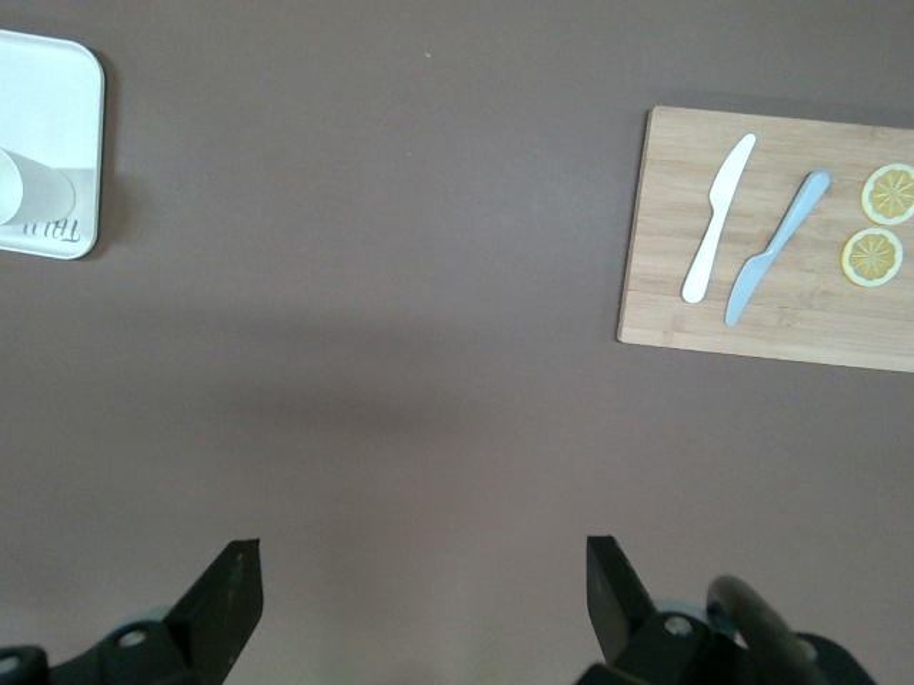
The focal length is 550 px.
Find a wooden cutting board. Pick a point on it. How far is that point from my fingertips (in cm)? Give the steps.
Where the fingertips would meet: pixel (423, 545), depth ≈ 16.4 cm
Wooden cutting board: pixel (807, 314), depth ≈ 56.6 cm
Forward = object depth − fingertip depth = 56.6 − 16.4 = 40.2 cm
Right of the fingertips ≈ 37.0 cm
Down from the fingertips ≈ -9.1 cm
Distance = √(forward² + right² + down²) = √(40.2² + 37.0² + (-9.1)²) = 55.4 cm
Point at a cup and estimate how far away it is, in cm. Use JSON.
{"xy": [36, 193], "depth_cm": 56.1}
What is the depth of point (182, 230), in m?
0.590
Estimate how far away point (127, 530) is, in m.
0.646
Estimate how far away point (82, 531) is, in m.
0.648
